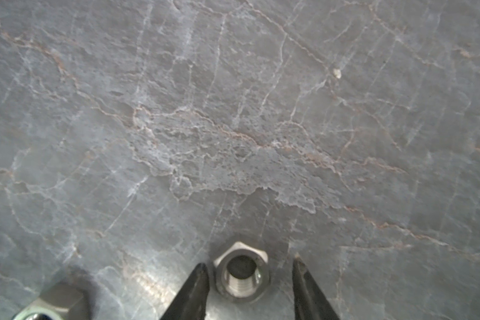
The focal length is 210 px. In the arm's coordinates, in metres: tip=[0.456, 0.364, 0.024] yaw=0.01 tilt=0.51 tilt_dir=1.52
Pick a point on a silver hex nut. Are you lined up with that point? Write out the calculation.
Silver hex nut: at (241, 277)
Spot straight below the gripper: (254, 272)
Offset right in the image ≈ -0.006 m
Offset up in the image ≈ -0.002 m
Image right, in the arm's axes = (cos(yaw), sin(yaw)) = (cos(0.01), sin(0.01)) = (1.000, 0.010)
Image up, in the arm's axes = (-sin(yaw), cos(yaw)) = (-0.010, 1.000)
Move = offset right · image right + offset up · image up = -0.006 · (1.000, 0.010) + (-0.002) · (-0.010, 1.000) = (-0.006, -0.002) m
Goal = tip + move = (0.456, 0.364) + (-0.006, -0.002) = (0.450, 0.362) m
Distance to move = √((-0.006)² + (-0.002)²) = 0.006 m
Lined up (within 0.02 m)? 0.006 < 0.02, so yes
